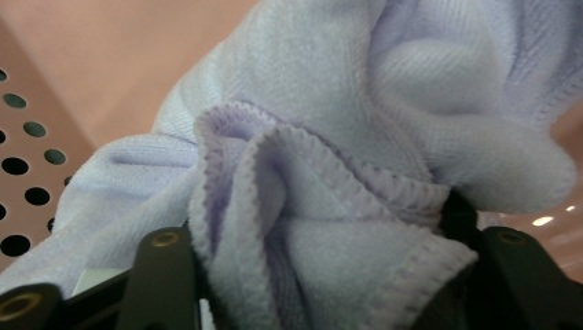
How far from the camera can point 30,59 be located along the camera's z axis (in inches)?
5.93

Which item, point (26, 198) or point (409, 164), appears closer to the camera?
point (409, 164)

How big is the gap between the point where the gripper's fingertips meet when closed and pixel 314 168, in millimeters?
40

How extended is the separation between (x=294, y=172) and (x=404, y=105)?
1.32 inches

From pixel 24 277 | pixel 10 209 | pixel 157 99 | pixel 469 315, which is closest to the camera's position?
pixel 469 315

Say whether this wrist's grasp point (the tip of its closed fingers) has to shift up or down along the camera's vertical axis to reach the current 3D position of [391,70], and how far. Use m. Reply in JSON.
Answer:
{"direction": "up", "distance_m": 0.032}

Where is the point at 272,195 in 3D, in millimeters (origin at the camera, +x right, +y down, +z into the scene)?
(-5, 8, 76)

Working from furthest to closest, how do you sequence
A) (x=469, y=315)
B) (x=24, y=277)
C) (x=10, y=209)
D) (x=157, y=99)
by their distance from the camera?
(x=157, y=99), (x=10, y=209), (x=24, y=277), (x=469, y=315)

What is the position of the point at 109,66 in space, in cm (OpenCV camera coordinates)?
(-9.1, -4.9, 14.8)

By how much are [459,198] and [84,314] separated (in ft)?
0.30

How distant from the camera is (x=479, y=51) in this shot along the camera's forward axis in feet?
0.24

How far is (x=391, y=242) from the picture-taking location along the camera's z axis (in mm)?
61

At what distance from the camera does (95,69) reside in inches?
5.87

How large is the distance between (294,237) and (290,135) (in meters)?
0.03

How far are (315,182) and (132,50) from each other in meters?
0.12

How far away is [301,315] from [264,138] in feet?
0.14

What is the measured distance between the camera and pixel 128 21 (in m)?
0.14

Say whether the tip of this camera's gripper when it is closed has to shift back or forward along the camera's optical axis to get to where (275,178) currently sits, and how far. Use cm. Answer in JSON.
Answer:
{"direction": "back", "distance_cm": 3.6}

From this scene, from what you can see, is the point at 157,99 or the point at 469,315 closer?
the point at 469,315

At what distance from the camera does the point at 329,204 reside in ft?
0.24

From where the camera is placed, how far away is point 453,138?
74mm

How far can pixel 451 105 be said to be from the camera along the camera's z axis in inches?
3.02

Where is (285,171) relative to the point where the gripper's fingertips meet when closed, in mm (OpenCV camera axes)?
(-11, -6, -36)

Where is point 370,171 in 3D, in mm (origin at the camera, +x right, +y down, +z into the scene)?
(20, 1, 76)

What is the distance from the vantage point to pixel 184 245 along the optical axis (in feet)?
0.23
